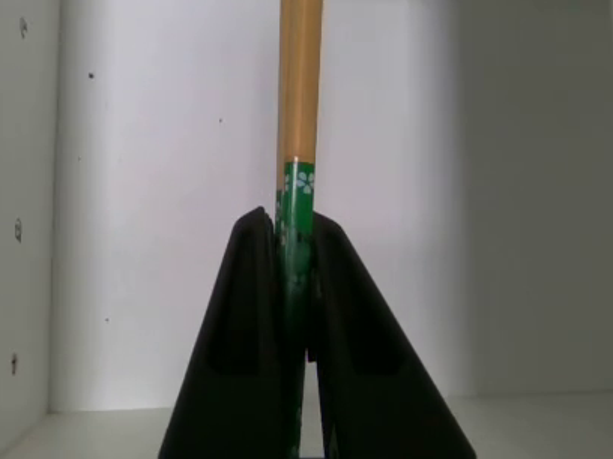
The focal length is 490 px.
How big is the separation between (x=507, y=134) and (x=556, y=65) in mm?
60

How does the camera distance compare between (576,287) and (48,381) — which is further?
(576,287)

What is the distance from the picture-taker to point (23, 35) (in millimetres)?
217

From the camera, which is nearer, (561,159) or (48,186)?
(48,186)

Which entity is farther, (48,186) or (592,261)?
(592,261)

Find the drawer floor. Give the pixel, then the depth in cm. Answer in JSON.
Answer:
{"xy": [150, 195], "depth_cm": 28.3}

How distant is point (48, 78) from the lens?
257mm

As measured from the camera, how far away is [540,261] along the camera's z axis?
0.32 meters

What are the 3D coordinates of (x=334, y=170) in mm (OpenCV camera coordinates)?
(16, -36, 305)

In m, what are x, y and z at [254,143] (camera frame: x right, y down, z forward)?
(-0.032, -0.052, 0.297)

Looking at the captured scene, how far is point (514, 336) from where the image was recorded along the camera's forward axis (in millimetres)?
313

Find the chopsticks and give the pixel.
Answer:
[301, 74]

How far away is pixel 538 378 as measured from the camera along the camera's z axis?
1.026ft

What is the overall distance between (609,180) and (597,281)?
66mm

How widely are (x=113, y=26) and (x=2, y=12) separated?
0.10 m

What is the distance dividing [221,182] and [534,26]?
23.2 centimetres

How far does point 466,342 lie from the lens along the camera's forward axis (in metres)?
0.31

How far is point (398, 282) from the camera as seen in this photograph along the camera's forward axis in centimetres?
30.4

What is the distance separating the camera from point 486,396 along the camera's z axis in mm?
305
